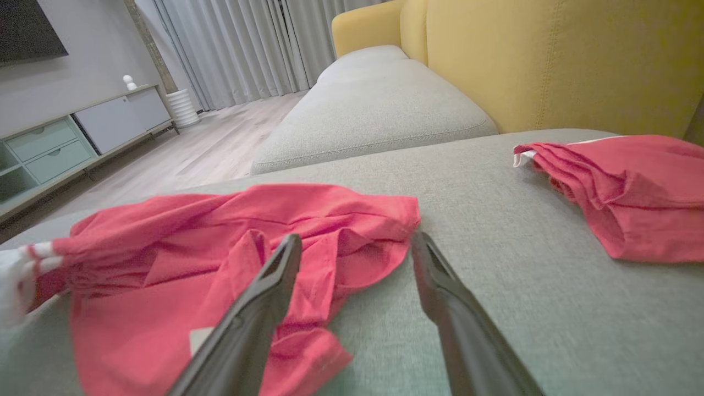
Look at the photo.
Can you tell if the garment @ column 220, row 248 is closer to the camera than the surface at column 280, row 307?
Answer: No
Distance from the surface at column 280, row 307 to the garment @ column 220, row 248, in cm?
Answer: ~15.4 cm
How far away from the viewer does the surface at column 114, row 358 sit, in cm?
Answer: I'd say 16.2 cm.
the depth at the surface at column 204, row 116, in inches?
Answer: 131.4 in or so.
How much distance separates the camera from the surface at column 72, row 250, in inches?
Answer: 7.5 in.
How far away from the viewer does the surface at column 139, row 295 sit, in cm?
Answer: About 19.5 cm.
